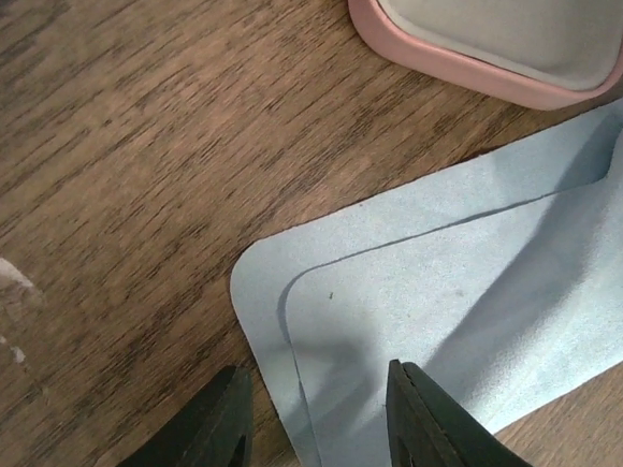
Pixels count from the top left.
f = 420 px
Q1. How much is the distance from the surface at column 363, row 406 to the surface at column 145, row 281? Don't use digits.
A1. six centimetres

Q2. How much is the distance from the surface at column 42, row 384 to the surface at column 404, row 396? Don't use digits.
A2. eight centimetres

Q3. How much is the distance from the surface at column 208, row 405 to the surface at column 317, row 359? Don't use digits.
A3. three centimetres

Q4. Tell me the distance from the camera to the surface at column 145, row 281. Don't use digits.
A4. nine centimetres

Q5. Compare the depth of the surface at column 306, row 301 and the surface at column 404, row 396; which is closer to the camera?
A5. the surface at column 404, row 396

Q6. Compared with the surface at column 208, row 405, is the surface at column 363, row 406 closer to the camera?
A6. no

Q7. Is the surface at column 317, row 359 at less than 16 centimetres from the camera?
A7. yes

Q8. What's the camera depth reading for the surface at column 42, row 384? Don't use digits.
A8. nine centimetres

